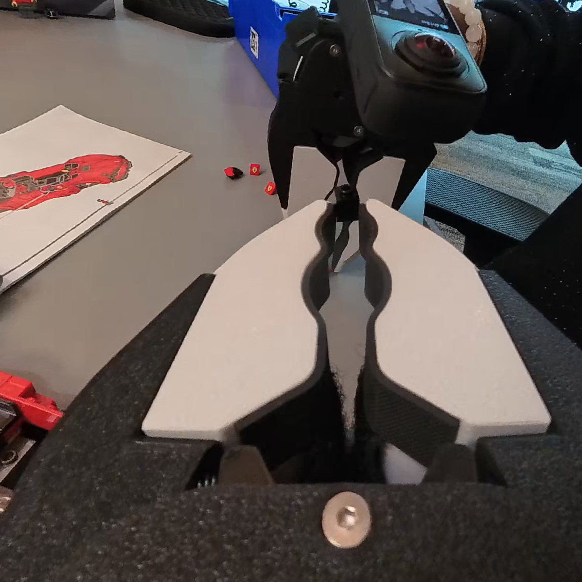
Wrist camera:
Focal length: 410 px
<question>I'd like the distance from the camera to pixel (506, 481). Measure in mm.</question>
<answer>about 58 mm</answer>
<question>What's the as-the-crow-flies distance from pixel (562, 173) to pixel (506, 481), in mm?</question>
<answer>about 2566 mm</answer>
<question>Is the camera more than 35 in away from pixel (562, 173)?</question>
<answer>yes</answer>
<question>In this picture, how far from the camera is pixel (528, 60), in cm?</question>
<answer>about 25.1 cm</answer>
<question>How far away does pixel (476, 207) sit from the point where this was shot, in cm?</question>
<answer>about 43.9 cm</answer>
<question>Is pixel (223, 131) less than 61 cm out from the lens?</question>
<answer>yes</answer>
